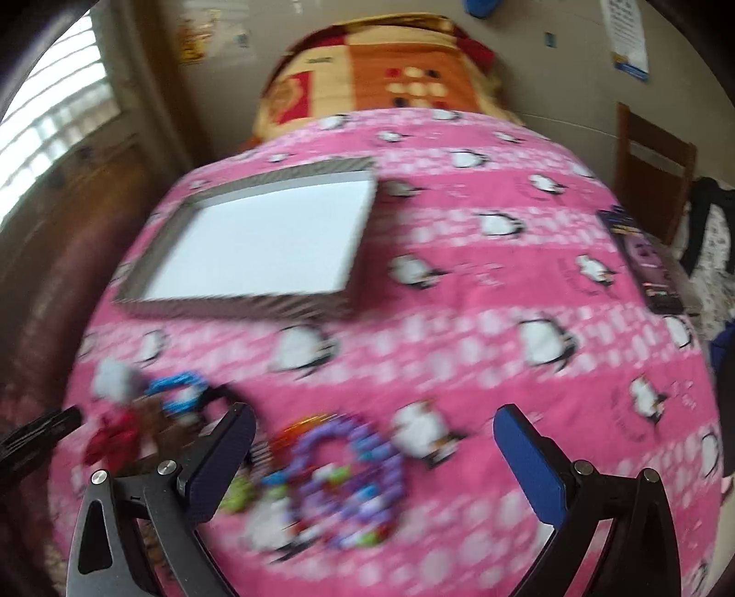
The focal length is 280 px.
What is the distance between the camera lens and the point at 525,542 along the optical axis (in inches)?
4.53

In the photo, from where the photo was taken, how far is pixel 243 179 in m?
0.351

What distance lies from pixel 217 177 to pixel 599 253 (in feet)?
2.040

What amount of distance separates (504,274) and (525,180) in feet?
0.577

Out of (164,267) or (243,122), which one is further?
(243,122)

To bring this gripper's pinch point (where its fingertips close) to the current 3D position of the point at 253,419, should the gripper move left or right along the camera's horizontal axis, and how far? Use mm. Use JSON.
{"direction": "left", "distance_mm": 49}

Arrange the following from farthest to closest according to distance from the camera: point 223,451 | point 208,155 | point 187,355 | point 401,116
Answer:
point 208,155 → point 401,116 → point 187,355 → point 223,451

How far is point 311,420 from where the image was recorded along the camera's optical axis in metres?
0.180

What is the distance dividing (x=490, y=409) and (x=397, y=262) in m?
0.151

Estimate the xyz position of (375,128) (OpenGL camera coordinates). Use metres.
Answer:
(0.010, 0.326, -0.386)

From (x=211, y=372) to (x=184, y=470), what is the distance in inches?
6.90

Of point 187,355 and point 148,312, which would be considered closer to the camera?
point 187,355

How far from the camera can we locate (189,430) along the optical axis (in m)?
0.186

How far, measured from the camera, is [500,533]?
0.123m

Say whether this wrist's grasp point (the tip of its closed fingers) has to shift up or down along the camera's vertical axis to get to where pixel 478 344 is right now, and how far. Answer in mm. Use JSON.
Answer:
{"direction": "up", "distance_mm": 23}

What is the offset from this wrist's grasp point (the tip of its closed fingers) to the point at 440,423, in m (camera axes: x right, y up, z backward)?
(0.044, -0.026, -0.041)

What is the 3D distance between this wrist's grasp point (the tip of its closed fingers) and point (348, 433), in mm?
50

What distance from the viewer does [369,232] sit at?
0.283 m

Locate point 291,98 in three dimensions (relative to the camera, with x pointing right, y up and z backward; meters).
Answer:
(-0.166, 0.478, -0.433)

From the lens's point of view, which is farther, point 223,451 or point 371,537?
point 371,537

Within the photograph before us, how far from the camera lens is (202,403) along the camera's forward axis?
7.31 inches

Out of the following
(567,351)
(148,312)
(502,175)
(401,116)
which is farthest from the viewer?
(401,116)

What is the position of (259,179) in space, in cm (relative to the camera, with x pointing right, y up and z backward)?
(-16.1, 21.3, -35.0)

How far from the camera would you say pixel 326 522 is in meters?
0.144

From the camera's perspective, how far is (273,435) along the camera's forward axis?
0.180 metres

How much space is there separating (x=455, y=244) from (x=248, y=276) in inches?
8.29

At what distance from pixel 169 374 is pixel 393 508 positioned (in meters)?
0.230
